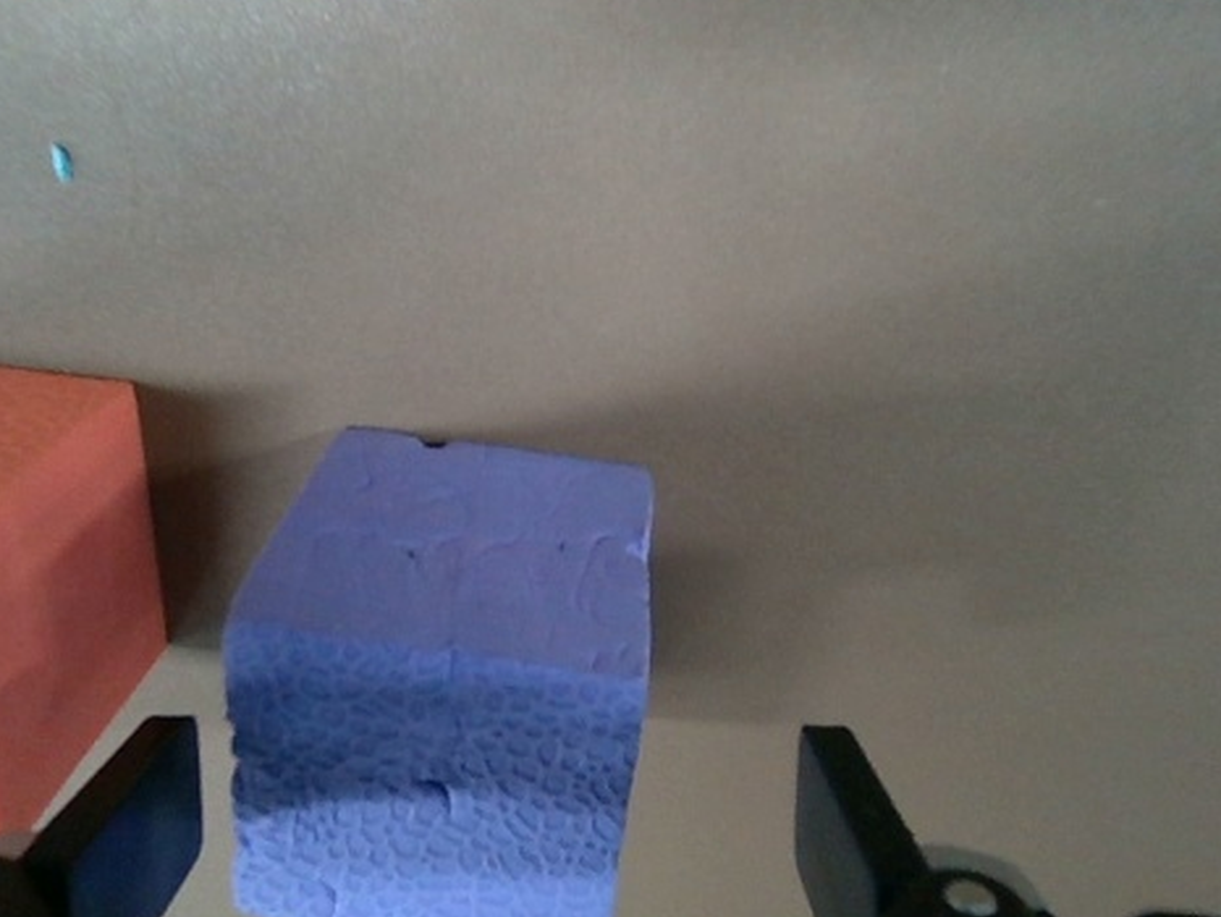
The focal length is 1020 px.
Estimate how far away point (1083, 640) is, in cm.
19.4
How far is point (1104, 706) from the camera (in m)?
0.20
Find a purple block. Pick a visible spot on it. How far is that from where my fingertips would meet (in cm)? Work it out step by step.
Where the fingertips would meet: pixel (500, 775), depth ~ 16.4 cm
Purple block: pixel (436, 640), depth ~ 14.0 cm
Ahead = object depth - fingertip depth = 14.0 - 16.4 = -2.4 cm
Right of the fingertips ~ -0.7 cm
Down from the fingertips ~ -2.8 cm
Distance = sqrt(ahead**2 + right**2 + down**2) = sqrt((-2.4)**2 + (-0.7)**2 + (-2.8)**2) = 3.8 cm
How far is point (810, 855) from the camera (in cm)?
14.2
